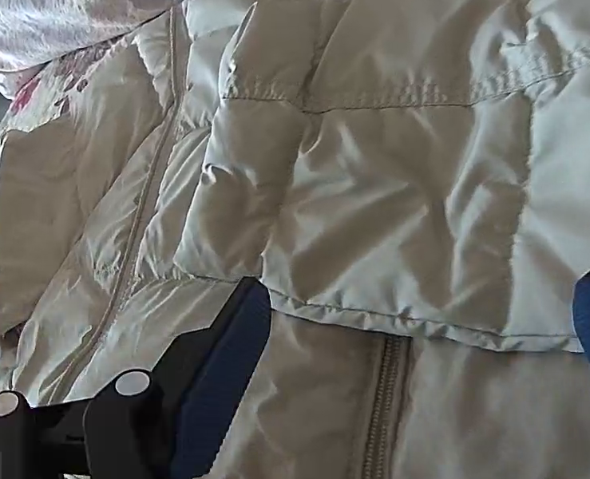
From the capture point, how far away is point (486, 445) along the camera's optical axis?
0.122 m

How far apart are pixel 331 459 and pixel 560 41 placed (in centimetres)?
16.1

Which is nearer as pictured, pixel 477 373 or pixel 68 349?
pixel 477 373

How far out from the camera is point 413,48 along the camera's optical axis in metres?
0.185

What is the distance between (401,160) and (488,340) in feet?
0.241

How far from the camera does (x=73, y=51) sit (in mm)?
495

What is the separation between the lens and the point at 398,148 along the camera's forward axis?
0.583 ft

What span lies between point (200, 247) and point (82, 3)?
0.349 metres

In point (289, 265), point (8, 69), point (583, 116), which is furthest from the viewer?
point (8, 69)

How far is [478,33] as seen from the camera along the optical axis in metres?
0.171

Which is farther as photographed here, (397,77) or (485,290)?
(397,77)

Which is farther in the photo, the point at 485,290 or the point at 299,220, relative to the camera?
the point at 299,220

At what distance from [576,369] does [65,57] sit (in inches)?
23.59

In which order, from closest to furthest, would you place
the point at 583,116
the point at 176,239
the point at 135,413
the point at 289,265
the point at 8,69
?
the point at 135,413, the point at 583,116, the point at 289,265, the point at 176,239, the point at 8,69

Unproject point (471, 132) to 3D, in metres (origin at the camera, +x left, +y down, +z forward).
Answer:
(-0.063, -0.038, 0.166)

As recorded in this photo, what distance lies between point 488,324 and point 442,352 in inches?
0.71

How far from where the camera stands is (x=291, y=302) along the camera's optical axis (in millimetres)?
180

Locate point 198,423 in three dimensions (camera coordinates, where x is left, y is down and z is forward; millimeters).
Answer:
(19, 33, 84)

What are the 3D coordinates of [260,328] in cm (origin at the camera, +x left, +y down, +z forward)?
(0.8, 2.0, 11.3)

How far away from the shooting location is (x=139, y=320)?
21.2cm

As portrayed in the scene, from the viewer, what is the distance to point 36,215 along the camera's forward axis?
315 mm

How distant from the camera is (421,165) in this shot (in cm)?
17.3

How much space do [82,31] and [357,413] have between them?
47.2 cm
